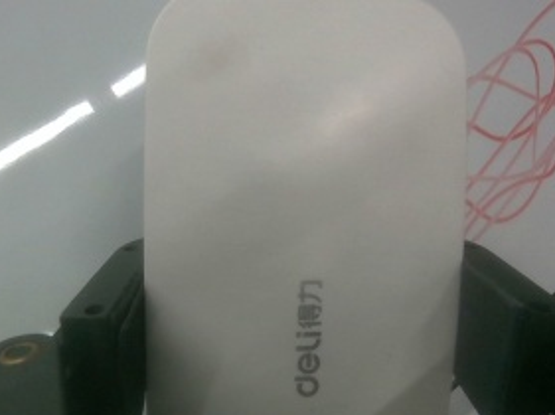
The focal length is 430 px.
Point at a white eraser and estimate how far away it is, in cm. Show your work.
Position in the image: (305, 246)
Opposite edges: (145, 237), (463, 237)
Apparent size = 463 - 145 = 318 px
True size ≈ 6.2 cm
Distance from the camera = focal length × true size / apparent size = 430 × 6.2 / 318 = 8.4 cm
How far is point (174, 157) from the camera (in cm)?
7.9
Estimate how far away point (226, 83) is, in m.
0.079
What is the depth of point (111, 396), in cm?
7.1
